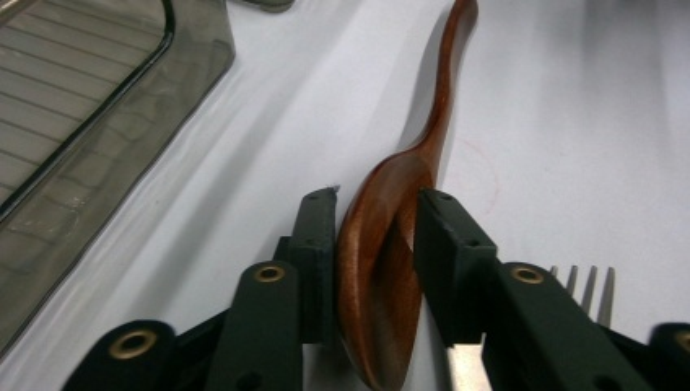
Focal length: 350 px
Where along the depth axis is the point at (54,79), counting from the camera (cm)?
13.8cm

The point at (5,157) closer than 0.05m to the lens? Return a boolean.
False

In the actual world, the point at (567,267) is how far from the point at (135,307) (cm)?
13.5cm

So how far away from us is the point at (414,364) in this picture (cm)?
9.6cm

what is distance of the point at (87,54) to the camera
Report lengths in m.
0.146m

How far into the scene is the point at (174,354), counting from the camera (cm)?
5.2cm

